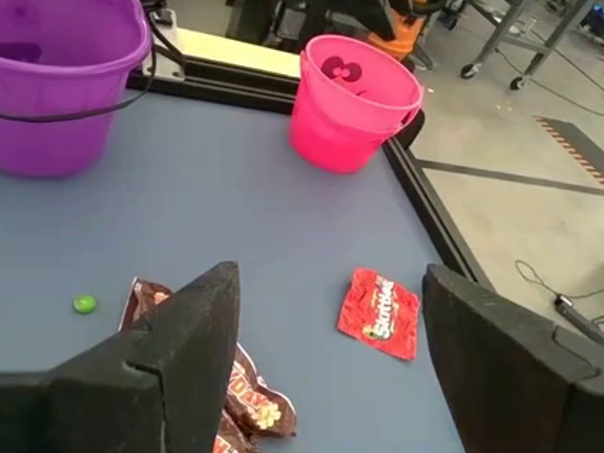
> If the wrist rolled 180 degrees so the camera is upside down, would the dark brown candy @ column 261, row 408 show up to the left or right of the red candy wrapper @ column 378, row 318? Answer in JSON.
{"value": "right"}
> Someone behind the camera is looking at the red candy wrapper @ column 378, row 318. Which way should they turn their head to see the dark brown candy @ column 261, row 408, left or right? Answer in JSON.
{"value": "left"}
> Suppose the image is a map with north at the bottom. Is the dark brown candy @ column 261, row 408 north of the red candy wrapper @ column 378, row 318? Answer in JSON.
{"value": "yes"}
